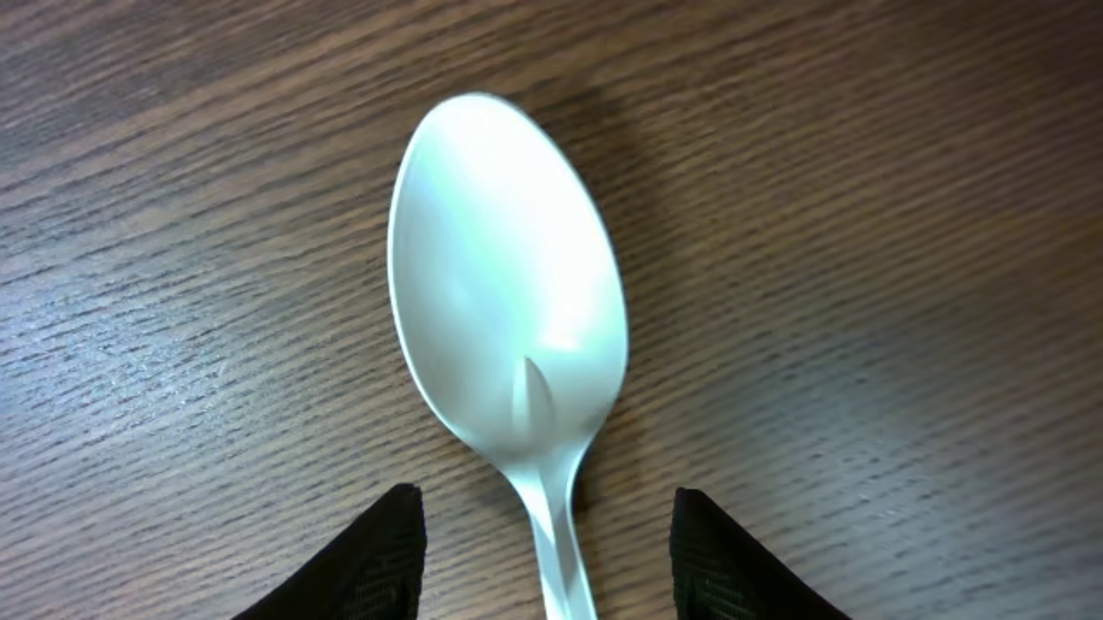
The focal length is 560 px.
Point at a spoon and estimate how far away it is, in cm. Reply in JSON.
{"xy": [507, 293], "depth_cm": 9.6}
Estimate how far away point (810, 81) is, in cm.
9.7
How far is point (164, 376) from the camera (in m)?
0.107
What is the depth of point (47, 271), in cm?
10.4
